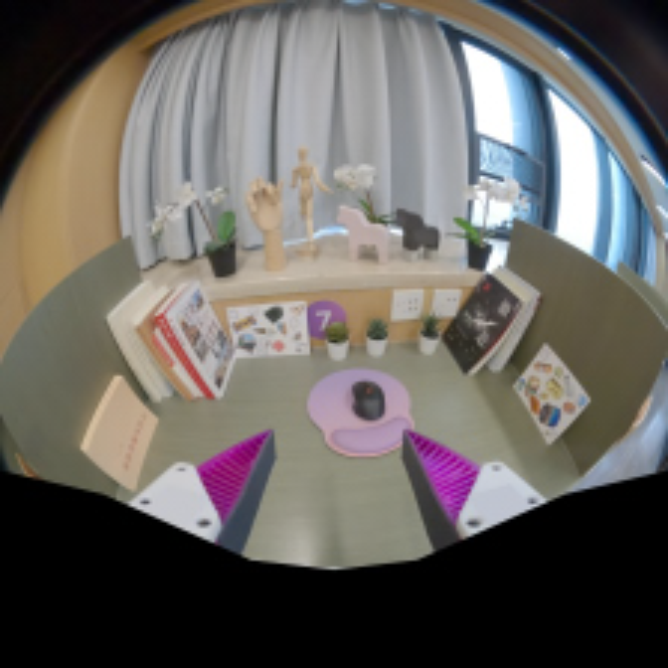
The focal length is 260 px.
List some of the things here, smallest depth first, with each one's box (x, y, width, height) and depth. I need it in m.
1. white orchid plant: [453, 176, 75, 72]; 0.466 m
2. book: [486, 265, 54, 108]; 0.499 m
3. black computer mouse: [352, 382, 33, 38]; 0.517 m
4. book: [155, 280, 78, 120]; 0.519 m
5. wooden hand model: [245, 179, 41, 92]; 0.562 m
6. purple mouse pad: [307, 370, 108, 86]; 0.573 m
7. white orchid plant: [149, 182, 87, 71]; 0.612 m
8. book: [441, 274, 81, 102]; 0.614 m
9. wooden mannequin figure: [292, 146, 39, 110]; 0.624 m
10. white orchid plant: [334, 164, 57, 63]; 0.625 m
11. pink horse figurine: [337, 206, 51, 56]; 0.644 m
12. black horse figurine: [397, 209, 44, 47]; 0.650 m
13. small potted plant: [325, 322, 24, 39]; 0.669 m
14. small potted plant: [420, 313, 18, 42]; 0.673 m
15. small potted plant: [367, 319, 21, 39]; 0.674 m
16. book: [227, 301, 83, 57]; 0.678 m
17. purple round sign: [307, 301, 39, 39]; 0.682 m

